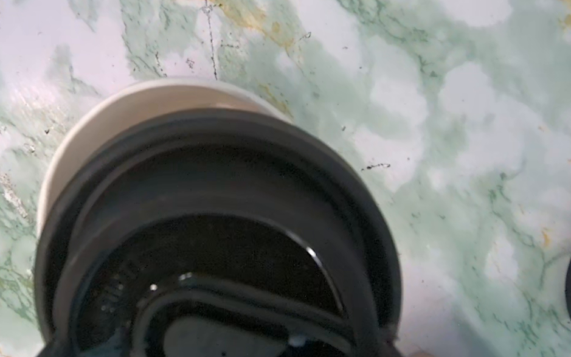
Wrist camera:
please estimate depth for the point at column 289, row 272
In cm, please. approximately 9.1 cm
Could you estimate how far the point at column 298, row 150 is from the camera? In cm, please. approximately 9.4 cm
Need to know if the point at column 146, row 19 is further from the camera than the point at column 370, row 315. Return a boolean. true
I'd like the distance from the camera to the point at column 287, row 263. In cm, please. approximately 9.0 cm
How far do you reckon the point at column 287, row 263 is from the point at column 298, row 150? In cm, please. approximately 2.3 cm
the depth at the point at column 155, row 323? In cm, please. approximately 8.9 cm
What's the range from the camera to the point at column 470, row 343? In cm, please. approximately 25.5 cm
